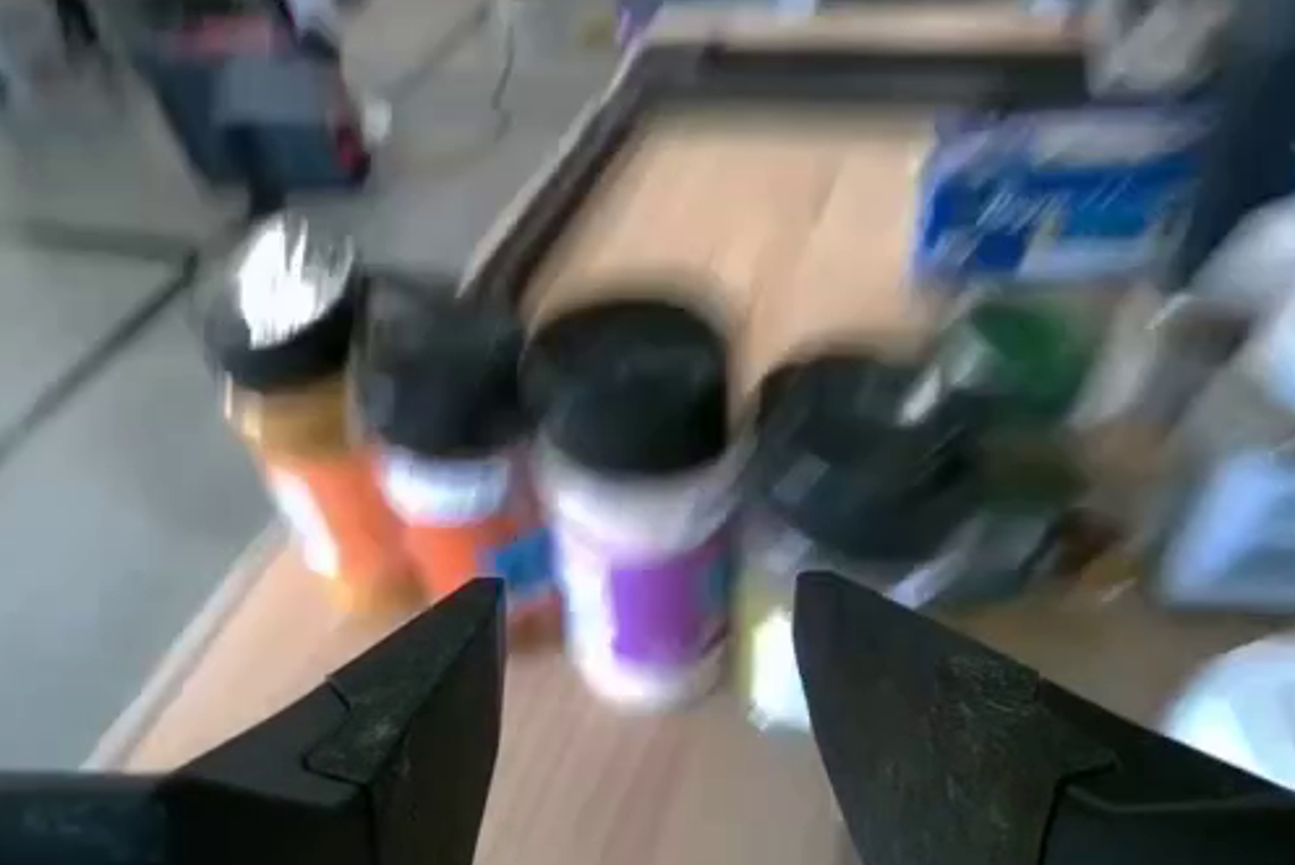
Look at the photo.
Input: Could you tell me whether the black cap at column 625, row 359 would fit into a gap 7 cm wide?
Options: No | Yes
Output: Yes
Input: depth from camera for the black cap at column 625, row 359
Options: 23.5 cm | 16.2 cm
Output: 16.2 cm
